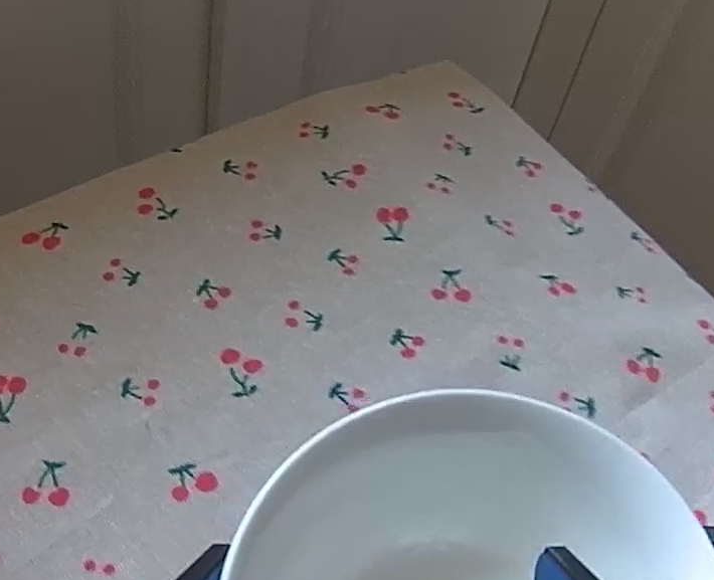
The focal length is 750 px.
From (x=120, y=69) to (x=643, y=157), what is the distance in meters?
0.501

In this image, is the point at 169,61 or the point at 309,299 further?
the point at 169,61

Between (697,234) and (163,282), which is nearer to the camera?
(163,282)

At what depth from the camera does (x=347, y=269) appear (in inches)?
10.34

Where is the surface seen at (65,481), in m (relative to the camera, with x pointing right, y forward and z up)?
(-0.083, 0.196, -0.052)

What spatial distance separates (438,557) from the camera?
6.10 inches

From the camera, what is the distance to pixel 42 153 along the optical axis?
48.9cm

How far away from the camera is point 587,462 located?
15.5cm

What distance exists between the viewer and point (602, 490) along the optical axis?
0.503 ft

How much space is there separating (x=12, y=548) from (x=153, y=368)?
7.1cm

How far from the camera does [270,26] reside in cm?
53.4

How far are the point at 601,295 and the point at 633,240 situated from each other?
4.0 centimetres

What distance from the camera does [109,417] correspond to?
211 millimetres

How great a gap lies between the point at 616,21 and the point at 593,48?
43 millimetres

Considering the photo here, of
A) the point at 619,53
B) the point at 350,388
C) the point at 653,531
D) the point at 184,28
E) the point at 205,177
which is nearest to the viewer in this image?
the point at 653,531

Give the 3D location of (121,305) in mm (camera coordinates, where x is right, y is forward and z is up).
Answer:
(-77, 238, -4)

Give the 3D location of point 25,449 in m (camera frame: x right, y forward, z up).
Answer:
(-0.097, 0.199, -0.044)

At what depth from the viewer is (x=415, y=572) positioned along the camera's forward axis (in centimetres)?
15.3

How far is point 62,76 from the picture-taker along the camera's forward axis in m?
0.459

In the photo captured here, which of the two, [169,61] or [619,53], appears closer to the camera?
[169,61]

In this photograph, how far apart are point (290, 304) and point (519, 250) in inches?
3.62

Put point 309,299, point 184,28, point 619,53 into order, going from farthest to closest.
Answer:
point 619,53
point 184,28
point 309,299

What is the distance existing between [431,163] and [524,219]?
0.044 m
